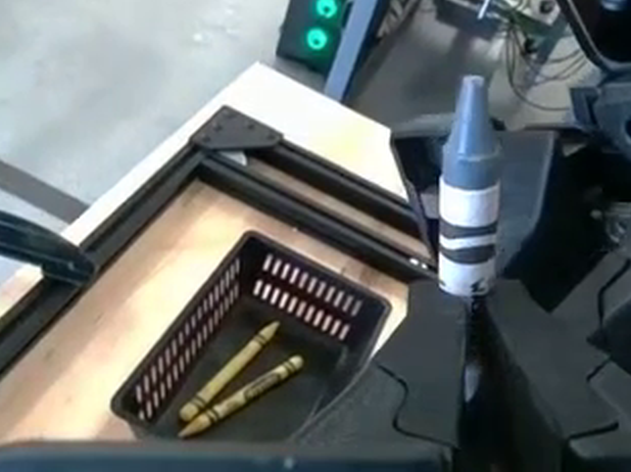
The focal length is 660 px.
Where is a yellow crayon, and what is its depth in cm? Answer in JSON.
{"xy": [227, 374], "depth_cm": 42.2}
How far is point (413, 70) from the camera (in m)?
2.36
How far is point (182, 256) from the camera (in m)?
0.49
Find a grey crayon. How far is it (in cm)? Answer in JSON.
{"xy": [472, 152], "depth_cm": 9.2}
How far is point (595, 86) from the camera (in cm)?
16.9
